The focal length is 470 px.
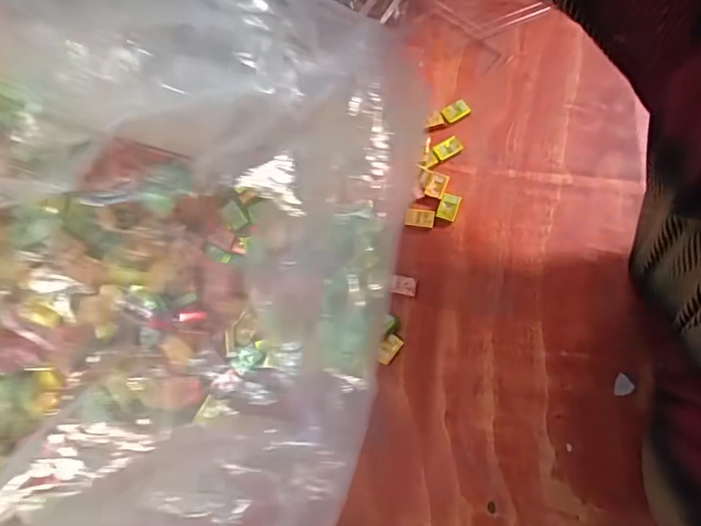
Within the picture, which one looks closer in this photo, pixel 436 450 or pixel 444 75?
pixel 436 450

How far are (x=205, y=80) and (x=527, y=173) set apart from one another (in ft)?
1.01

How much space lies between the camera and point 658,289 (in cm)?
33.0

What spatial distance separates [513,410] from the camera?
1.290 feet

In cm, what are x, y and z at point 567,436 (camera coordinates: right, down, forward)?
(17.9, 14.3, 38.7)

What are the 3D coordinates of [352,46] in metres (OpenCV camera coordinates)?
(0.002, -0.148, 0.321)

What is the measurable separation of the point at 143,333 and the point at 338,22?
0.885ft

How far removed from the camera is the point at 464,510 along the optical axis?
1.225ft

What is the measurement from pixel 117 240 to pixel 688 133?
385 millimetres

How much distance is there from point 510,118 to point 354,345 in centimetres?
27.3

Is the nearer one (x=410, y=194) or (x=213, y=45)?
(x=213, y=45)

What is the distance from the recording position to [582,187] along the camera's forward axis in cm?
44.8

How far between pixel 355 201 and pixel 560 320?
0.682 feet

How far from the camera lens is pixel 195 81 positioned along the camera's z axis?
298 mm

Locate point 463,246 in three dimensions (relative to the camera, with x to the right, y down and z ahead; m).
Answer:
(0.103, -0.015, 0.429)

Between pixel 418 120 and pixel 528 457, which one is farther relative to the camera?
pixel 418 120

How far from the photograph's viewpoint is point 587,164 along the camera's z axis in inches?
17.89

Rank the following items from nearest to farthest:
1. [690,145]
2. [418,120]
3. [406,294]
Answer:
1. [690,145]
2. [406,294]
3. [418,120]

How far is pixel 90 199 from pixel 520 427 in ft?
1.18

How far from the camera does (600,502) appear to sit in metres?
0.37

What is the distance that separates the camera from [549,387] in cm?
40.0

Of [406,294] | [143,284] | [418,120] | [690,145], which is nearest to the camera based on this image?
[690,145]

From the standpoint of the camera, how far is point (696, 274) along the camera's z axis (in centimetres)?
28.1
